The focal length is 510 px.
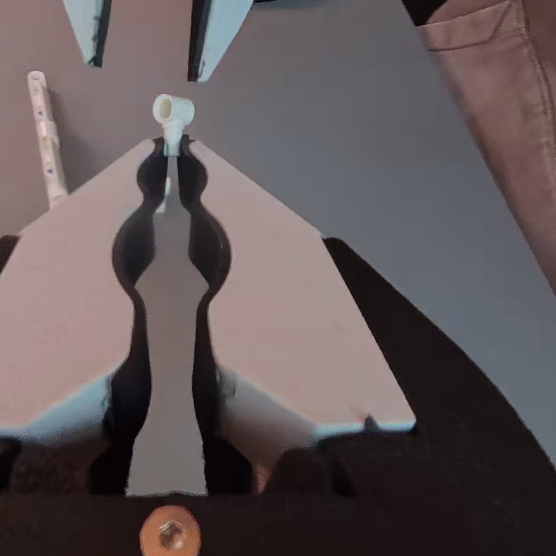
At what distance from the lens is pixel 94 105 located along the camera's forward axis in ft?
0.73

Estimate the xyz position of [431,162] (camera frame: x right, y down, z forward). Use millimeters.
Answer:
(73, -59, 266)

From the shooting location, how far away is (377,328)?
0.09 metres

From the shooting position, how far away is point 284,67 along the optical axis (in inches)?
10.68

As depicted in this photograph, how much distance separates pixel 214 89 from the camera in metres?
0.25

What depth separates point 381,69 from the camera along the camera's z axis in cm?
29.1

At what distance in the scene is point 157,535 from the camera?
2.18 inches

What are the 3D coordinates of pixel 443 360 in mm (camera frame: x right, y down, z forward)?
(22, 11, 82)

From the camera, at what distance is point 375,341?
0.08m

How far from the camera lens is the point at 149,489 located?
0.16 metres

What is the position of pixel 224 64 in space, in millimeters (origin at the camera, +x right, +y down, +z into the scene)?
(-28, -116, 260)

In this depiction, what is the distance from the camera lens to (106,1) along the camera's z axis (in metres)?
0.10
